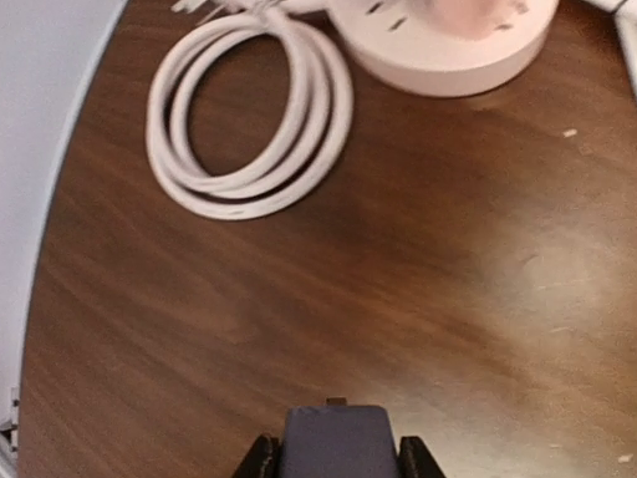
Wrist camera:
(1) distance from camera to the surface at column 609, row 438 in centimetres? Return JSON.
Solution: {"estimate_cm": 14}
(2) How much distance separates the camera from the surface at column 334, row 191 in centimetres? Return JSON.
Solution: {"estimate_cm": 19}
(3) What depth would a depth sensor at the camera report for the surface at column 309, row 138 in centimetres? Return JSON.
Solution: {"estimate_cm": 18}
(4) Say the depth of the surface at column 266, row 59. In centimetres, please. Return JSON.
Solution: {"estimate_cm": 20}
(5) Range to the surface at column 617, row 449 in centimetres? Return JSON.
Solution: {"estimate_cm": 14}
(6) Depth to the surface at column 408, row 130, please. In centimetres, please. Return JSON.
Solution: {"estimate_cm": 18}
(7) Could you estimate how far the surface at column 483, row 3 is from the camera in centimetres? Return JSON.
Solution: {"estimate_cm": 12}
